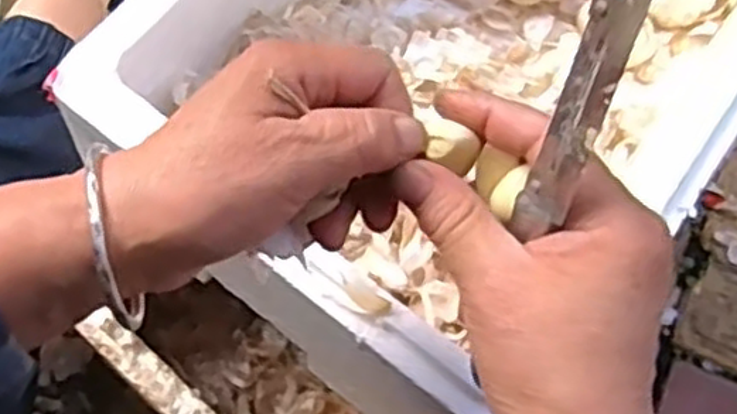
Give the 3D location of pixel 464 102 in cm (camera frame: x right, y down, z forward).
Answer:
(3.3, -3.7, 31.3)

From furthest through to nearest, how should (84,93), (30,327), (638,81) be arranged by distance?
(638,81), (84,93), (30,327)

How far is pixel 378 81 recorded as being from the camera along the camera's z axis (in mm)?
303

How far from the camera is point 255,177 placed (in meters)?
0.266

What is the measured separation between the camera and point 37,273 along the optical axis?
0.258 m

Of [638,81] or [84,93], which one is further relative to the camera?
[638,81]

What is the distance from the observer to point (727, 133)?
0.466m

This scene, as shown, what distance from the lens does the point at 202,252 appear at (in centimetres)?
27.0

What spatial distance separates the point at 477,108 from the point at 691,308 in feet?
2.084

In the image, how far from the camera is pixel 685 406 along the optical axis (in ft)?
2.754

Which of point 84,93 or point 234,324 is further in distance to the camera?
point 234,324

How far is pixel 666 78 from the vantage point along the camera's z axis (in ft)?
2.062

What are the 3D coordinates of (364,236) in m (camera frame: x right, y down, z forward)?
(-0.003, 0.016, 0.497)

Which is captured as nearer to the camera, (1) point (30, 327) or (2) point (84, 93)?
(1) point (30, 327)

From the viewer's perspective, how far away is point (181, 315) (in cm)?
72.4

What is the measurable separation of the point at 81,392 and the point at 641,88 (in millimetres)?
530

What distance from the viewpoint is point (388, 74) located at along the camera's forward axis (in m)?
0.303

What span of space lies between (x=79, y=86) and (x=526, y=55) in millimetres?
322

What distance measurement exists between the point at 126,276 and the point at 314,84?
8.7 centimetres

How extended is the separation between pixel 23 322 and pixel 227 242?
0.230 feet

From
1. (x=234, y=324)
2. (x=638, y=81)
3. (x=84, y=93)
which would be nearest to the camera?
(x=84, y=93)

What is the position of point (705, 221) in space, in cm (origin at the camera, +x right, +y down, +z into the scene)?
(32.1, 1.1, 89.7)

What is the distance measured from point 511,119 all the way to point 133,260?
13.4 centimetres
